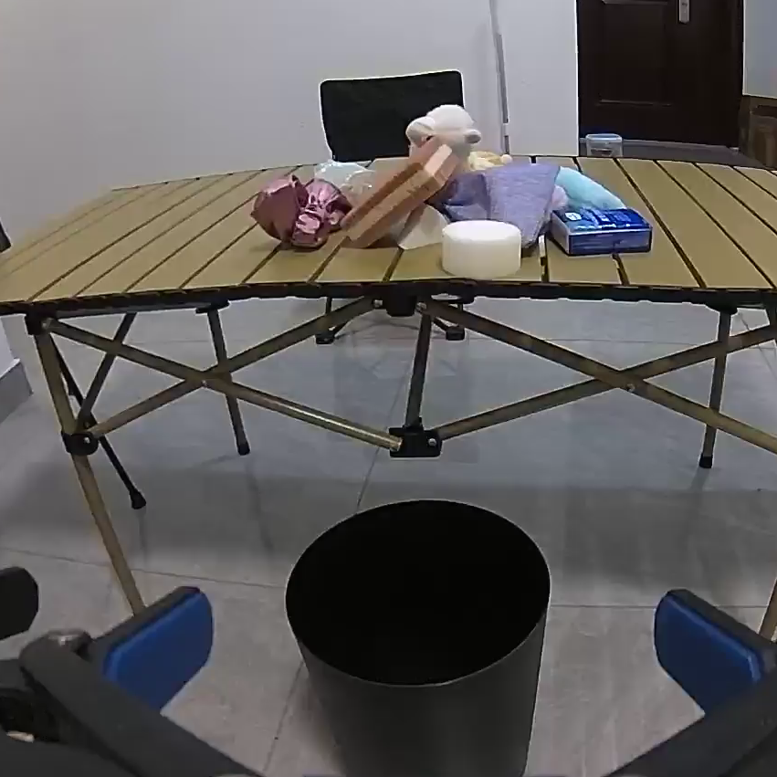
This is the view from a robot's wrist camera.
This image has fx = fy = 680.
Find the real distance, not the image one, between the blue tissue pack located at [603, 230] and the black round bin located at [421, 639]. 452 millimeters
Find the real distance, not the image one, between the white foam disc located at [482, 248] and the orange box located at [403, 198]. 96 millimeters
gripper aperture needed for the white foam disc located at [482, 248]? 59 millimeters
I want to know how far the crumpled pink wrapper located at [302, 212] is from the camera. 563 millimeters
